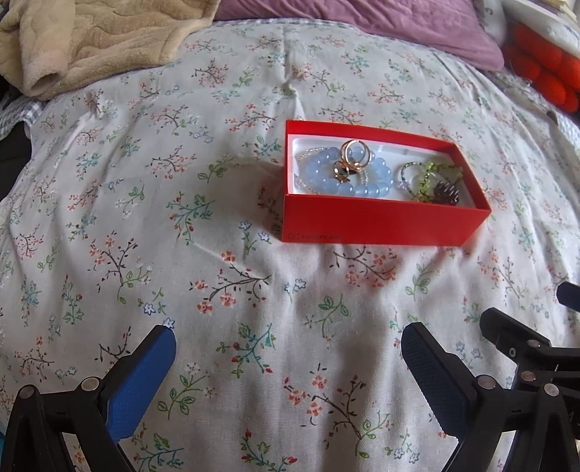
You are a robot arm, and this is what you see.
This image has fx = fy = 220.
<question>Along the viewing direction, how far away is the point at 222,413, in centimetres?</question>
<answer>14.6 cm</answer>
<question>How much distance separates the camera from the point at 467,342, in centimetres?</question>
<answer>18.1 cm</answer>
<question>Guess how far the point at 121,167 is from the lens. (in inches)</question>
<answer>10.0 in</answer>
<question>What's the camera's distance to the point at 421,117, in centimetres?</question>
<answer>31.9 cm</answer>
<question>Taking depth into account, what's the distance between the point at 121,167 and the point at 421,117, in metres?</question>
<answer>0.400 m</answer>
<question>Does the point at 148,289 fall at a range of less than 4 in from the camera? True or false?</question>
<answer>false</answer>
